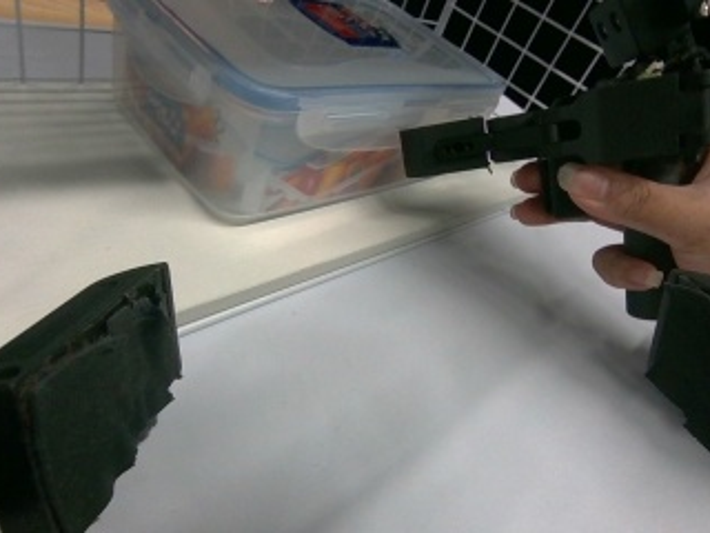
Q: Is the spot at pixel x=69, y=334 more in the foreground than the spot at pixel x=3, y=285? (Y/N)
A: Y
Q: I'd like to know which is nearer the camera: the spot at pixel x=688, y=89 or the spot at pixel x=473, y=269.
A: spot at pixel x=688, y=89
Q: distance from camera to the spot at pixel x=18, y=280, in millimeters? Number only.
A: 164
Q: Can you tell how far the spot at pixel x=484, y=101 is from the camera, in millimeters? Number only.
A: 273
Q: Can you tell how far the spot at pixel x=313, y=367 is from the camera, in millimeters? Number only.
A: 197
